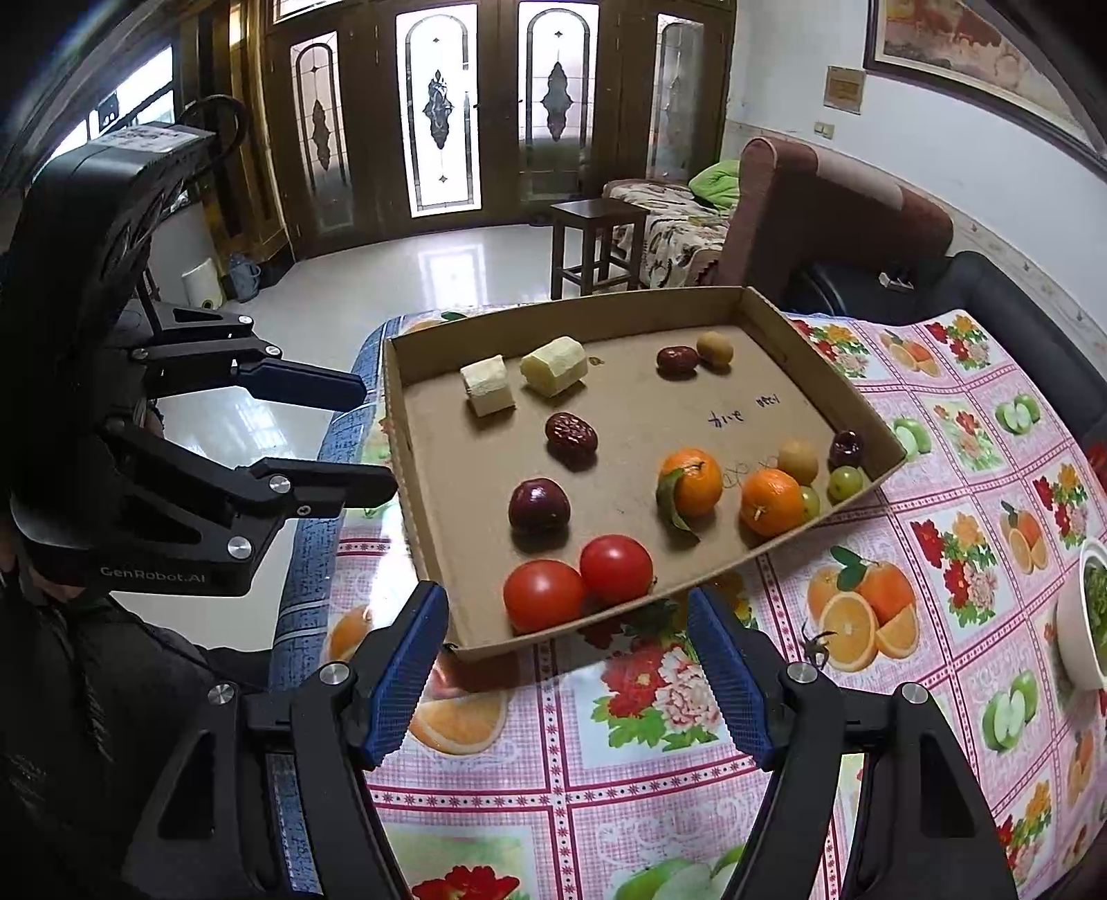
### Sweeping your eyes across this photo in one direction, from which side, right or left, should you start so that the green fruit at 847,479 is seen before the dark maroon fruit at 540,504?
right

### After mirroring the image left-to-right, would the green fruit at 847,479 sit to the left or right of the dark maroon fruit at 540,504?
left

